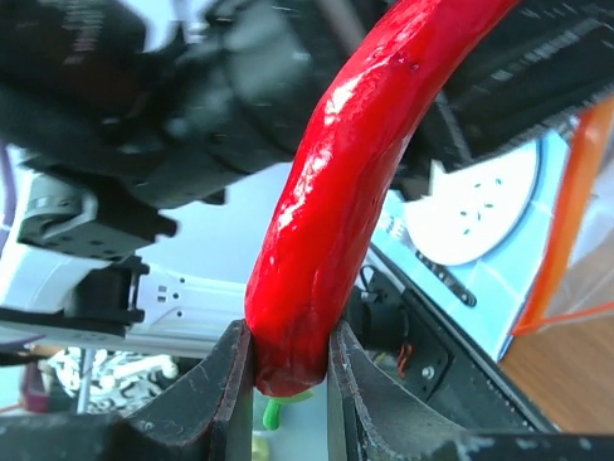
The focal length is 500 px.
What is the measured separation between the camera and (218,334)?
0.521 m

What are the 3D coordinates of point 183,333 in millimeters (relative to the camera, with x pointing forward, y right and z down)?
(508, -129, 107)

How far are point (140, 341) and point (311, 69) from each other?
42.6 cm

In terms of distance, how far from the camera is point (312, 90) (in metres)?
0.160

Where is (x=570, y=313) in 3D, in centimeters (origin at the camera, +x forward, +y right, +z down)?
(43.1, 23.0, 7.2)

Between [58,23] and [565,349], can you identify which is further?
[565,349]

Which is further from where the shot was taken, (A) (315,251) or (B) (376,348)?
(B) (376,348)

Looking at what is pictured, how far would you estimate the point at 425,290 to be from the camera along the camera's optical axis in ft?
1.989

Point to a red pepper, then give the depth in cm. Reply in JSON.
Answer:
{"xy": [350, 166], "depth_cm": 10.8}

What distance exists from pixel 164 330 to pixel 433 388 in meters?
0.309

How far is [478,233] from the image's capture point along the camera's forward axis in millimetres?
535

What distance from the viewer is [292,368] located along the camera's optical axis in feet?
0.414

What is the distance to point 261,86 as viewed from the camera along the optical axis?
16.5cm

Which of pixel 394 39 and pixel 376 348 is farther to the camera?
pixel 376 348

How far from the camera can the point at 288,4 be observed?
139 millimetres

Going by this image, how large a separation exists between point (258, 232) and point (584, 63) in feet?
2.418

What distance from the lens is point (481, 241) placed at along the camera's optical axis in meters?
0.532

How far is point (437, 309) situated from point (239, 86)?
47.2 centimetres
